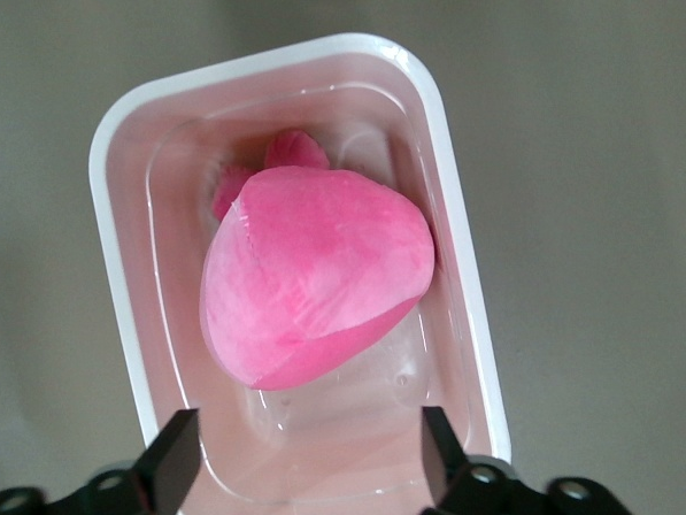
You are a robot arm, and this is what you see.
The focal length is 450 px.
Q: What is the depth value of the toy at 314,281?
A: 26.2 cm
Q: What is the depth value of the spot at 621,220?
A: 40.3 cm
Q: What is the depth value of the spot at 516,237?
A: 41.1 cm
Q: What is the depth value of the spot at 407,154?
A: 39.4 cm
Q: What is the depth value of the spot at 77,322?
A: 44.5 cm
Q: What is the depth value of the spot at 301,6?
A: 41.6 cm
